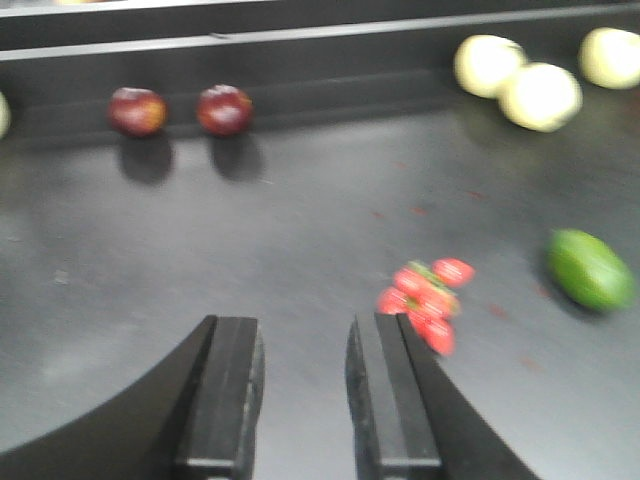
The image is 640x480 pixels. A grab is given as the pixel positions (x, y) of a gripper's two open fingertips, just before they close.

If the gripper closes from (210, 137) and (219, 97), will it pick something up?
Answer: Yes

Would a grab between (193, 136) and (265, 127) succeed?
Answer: No

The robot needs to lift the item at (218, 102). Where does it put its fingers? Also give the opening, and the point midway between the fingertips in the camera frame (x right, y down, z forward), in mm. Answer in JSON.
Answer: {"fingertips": [[191, 118], [259, 114]], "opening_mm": 85, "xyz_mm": [-104, -129, 623]}

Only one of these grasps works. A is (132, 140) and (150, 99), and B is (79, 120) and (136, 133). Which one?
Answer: A

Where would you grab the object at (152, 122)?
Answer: [[106, 115], [163, 127]]

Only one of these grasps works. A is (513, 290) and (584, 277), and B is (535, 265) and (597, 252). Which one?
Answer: B

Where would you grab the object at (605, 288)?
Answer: [[549, 244], [618, 315]]

